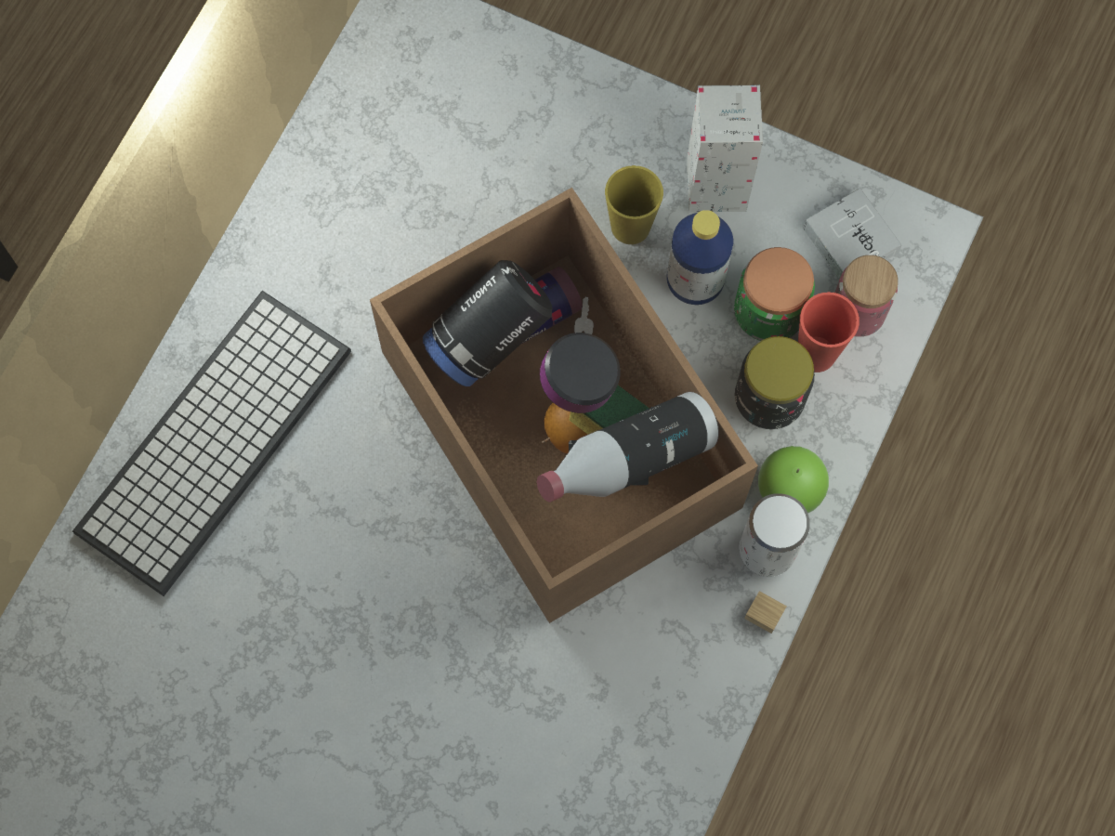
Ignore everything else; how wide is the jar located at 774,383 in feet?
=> 0.3 ft wide.
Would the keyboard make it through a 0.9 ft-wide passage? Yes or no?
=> yes
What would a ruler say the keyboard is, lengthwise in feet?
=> 1.2 ft, roughly.
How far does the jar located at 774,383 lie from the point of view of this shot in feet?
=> Around 7.1 ft.
